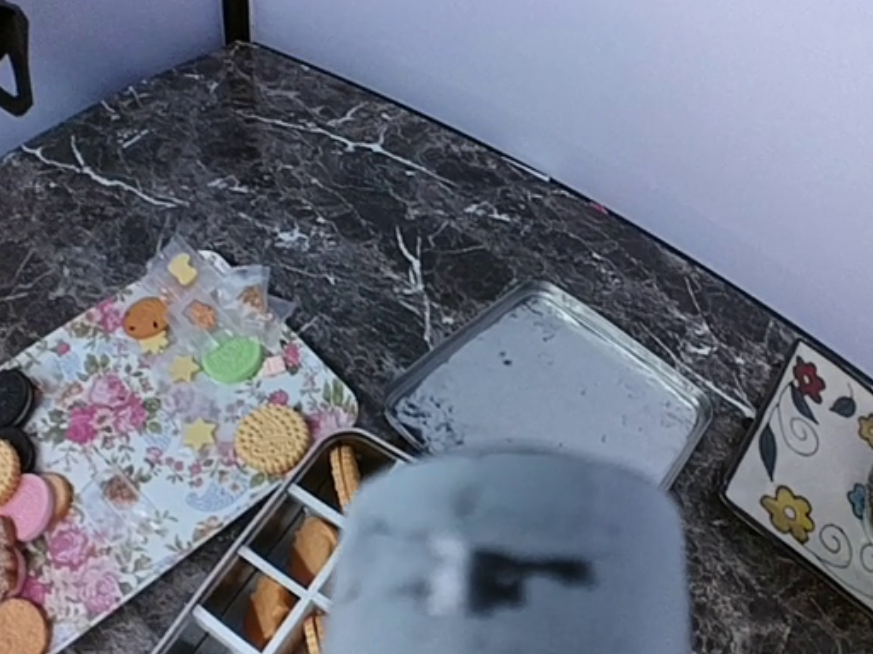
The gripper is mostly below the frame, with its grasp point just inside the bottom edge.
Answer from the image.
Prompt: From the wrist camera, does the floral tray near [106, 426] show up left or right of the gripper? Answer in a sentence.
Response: In this image, the floral tray near [106, 426] sits on the gripper's left.

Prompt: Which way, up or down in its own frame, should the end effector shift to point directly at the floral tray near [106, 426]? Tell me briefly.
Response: The gripper should go down.

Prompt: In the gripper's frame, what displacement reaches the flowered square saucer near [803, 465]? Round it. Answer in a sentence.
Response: The gripper should go 25 cm right, 17 cm down and 27 cm forward.

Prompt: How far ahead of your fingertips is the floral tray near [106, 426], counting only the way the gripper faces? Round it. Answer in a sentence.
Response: For the fingertips to be even with the floral tray near [106, 426], the arm must advance 22 cm.

